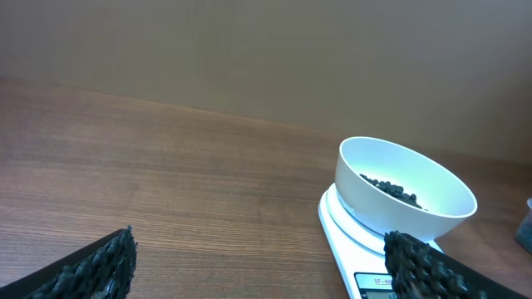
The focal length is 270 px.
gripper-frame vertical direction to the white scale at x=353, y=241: down
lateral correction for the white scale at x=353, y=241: right
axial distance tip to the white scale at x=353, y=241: 167 millimetres
